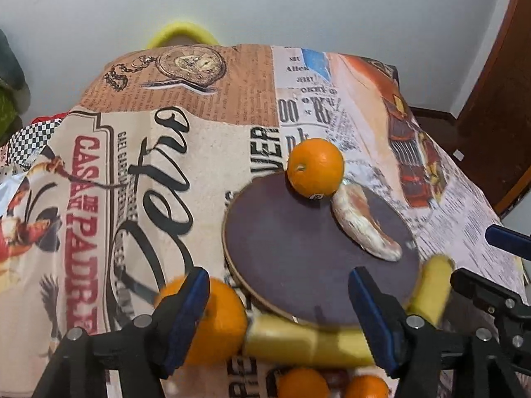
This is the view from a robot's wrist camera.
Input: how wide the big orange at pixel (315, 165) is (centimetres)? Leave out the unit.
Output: 5.9
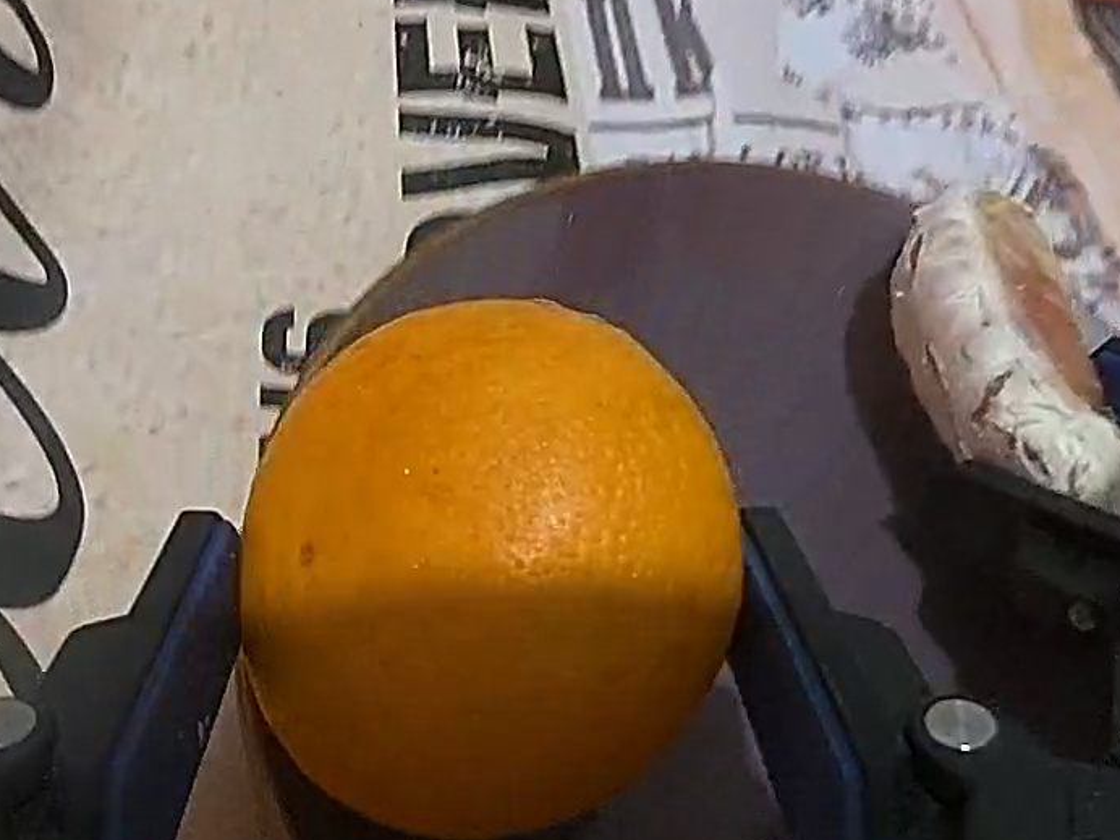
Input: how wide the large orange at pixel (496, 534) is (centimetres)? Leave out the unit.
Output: 5.4
